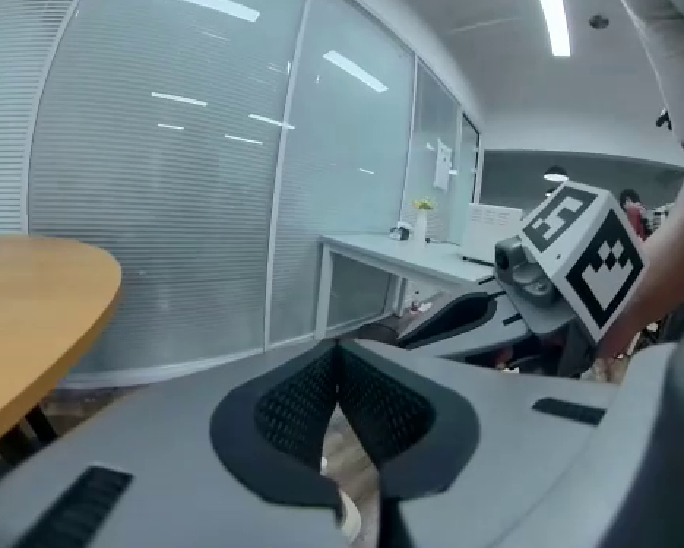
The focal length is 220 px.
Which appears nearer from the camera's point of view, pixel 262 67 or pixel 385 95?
pixel 262 67

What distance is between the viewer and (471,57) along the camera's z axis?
71.70 inches

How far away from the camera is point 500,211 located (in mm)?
815

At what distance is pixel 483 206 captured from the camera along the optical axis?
865 mm

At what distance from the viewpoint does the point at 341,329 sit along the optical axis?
1.57 m

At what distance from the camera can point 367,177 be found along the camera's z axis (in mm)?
1335

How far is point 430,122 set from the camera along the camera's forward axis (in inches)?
63.88

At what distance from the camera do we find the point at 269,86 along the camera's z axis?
76.9cm

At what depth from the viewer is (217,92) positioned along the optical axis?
64.7 cm

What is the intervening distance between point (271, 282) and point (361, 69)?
4.633ft

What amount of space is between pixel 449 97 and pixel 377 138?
4.577 ft

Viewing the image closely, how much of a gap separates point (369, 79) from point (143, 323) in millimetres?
1828

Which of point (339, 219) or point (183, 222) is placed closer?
point (183, 222)

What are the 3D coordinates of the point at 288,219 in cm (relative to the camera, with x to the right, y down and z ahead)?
(-27.4, -27.3, 108.2)

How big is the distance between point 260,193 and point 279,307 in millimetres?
625

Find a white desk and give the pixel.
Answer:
(402, 252)

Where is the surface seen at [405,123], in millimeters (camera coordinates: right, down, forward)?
(500, -1136, 1411)

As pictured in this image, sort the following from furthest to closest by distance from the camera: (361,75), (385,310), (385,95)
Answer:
1. (385,310)
2. (385,95)
3. (361,75)
